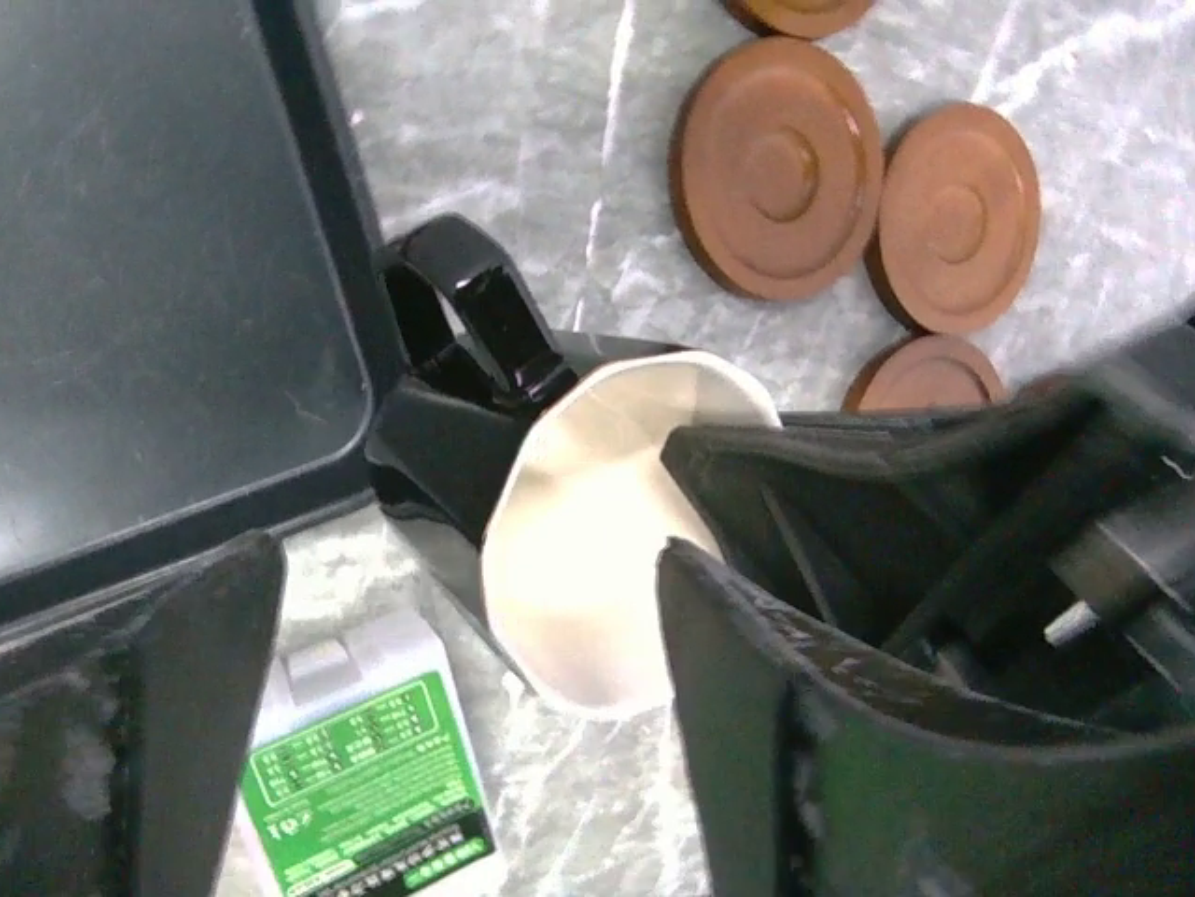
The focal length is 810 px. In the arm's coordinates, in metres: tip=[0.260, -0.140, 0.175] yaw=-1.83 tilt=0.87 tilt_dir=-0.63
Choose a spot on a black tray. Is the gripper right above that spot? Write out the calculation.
Black tray: pixel (58, 355)
Where the gripper would land: (408, 515)
Gap right in the picture ~ -0.081 m
Gap up in the picture ~ 0.036 m
Picture right, in the arm's axes = (cos(yaw), sin(yaw)) = (cos(-1.83), sin(-1.83)) = (-0.256, -0.967)
Picture up, in the arm's axes = (-sin(yaw), cos(yaw)) = (0.967, -0.256)
Move = gap right * picture right + gap up * picture up = -0.081 * (-0.256, -0.967) + 0.036 * (0.967, -0.256) = (0.056, 0.069) m
Goal = tip + move = (0.260, -0.140) + (0.056, 0.069) = (0.316, -0.071) m
Distance to move = sqrt(0.056**2 + 0.069**2) = 0.089 m
Lined up (within 0.02 m)? 0.089 >= 0.02, so no
